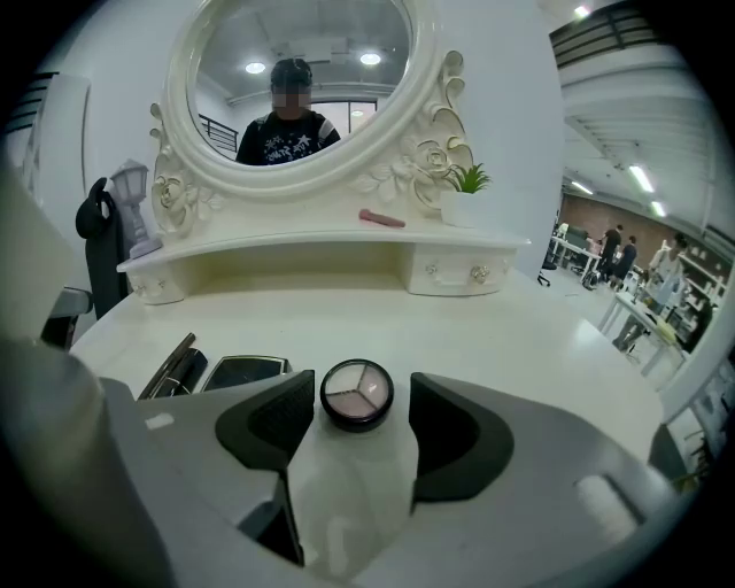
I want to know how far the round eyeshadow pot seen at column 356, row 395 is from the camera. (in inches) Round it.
Approx. 4 inches.
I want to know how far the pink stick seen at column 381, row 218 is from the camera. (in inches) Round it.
Approx. 8 inches.
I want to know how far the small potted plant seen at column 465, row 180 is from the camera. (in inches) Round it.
Approx. 8 inches.
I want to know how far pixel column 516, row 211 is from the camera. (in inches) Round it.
Approx. 11 inches.
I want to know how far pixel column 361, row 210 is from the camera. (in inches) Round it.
Approx. 10 inches.
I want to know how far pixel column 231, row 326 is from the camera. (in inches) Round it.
Approx. 7 inches.
